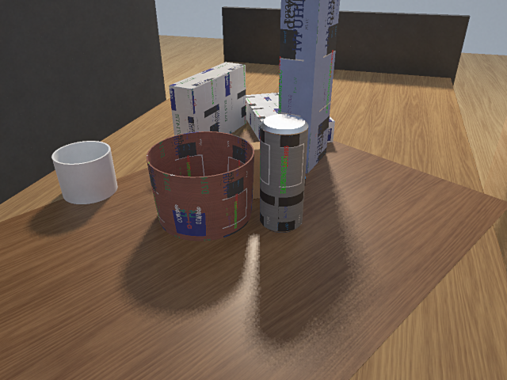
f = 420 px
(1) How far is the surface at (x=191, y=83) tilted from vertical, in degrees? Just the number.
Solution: 89
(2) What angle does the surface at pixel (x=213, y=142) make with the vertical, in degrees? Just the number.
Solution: 2
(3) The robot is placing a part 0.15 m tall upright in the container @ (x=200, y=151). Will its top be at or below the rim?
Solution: nope
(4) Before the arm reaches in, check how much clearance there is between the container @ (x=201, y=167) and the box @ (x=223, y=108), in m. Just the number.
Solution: 0.11
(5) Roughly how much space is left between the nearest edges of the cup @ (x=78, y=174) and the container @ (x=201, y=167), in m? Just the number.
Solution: 0.08
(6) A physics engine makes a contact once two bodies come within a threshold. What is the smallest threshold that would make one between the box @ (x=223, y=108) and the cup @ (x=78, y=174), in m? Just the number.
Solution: 0.13
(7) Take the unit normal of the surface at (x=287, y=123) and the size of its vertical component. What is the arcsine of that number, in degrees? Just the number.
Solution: 90
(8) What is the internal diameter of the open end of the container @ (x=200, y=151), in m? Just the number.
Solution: 0.12
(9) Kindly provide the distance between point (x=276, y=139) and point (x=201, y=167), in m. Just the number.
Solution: 0.17
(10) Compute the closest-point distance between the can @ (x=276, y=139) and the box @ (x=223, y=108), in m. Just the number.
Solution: 0.20
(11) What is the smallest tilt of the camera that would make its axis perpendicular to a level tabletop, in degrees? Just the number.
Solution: 60
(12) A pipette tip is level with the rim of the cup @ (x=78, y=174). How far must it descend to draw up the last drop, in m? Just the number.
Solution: 0.05
